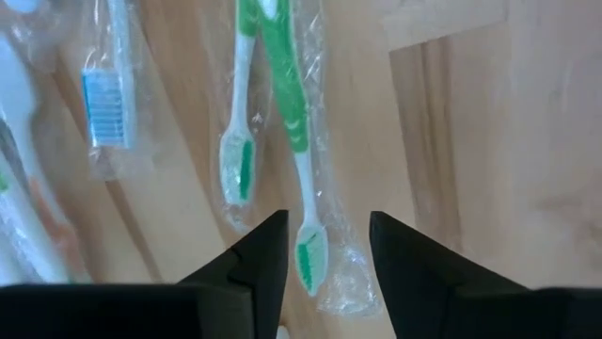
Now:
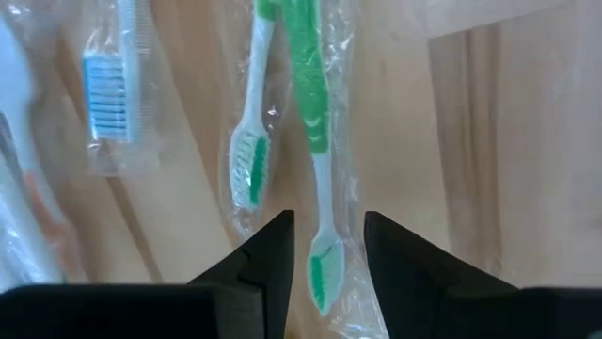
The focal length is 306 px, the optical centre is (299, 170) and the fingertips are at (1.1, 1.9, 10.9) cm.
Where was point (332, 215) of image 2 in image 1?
[315, 205]
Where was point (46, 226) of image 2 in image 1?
[51, 227]
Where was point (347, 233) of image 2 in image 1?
[330, 220]
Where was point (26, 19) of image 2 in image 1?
[29, 40]
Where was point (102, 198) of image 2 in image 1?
[101, 199]
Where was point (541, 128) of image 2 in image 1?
[489, 126]
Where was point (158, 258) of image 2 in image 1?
[156, 255]
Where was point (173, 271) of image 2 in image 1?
[171, 266]
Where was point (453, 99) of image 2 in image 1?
[413, 102]
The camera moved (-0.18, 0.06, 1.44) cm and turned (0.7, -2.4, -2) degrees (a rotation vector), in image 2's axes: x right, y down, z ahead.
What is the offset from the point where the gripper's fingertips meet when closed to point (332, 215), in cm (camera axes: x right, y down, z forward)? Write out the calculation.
Same point in image 1: (315, 205)
Lens distortion: small
With the camera's turn undone = (315, 205) rotated by (-0.7, 2.4, 2) degrees = (327, 210)
Disparity in x = 327 - 332 = -5 px, too small to triangulate
Depth: about 12.3 cm
Right of the camera = (x - centre x) * depth / focal length = (332 - 299) * 12.3 / 306 = 1.3 cm
Down from the camera = (y - centre y) * depth / focal length = (215 - 170) * 12.3 / 306 = 1.8 cm
Offset = (right, down, depth) - fingertips = (1.3, 1.8, 12.3) - (1.1, 1.9, 10.9) = (0.2, -0.1, 1.4) cm
Between the fingers? maybe
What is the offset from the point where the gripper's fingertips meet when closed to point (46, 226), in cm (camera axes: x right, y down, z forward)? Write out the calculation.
Same point in image 1: (51, 227)
Lens distortion: small
With the camera's turn undone = (51, 227) rotated by (-0.7, 2.4, 2) degrees = (69, 221)
Disparity in x = 69 - 46 = 23 px
Pixels from centre = 69 - 299 = -230 px
Depth = (focal length * move right - pixels from centre * move ahead) / disparity = (306 * (-0.18) - (-230) * 1.44) / 23 = (-55.08 - (-331.2)) / 23 = 276.12 / 23 = 12.0 cm
Right of the camera: about -10.1 cm
Down from the camera: about 2.2 cm
Offset = (right, down, depth) - fingertips = (-10.1, 2.2, 12.0) - (1.1, 1.9, 10.9) = (-11.2, 0.3, 1.1) cm
Between the fingers? no
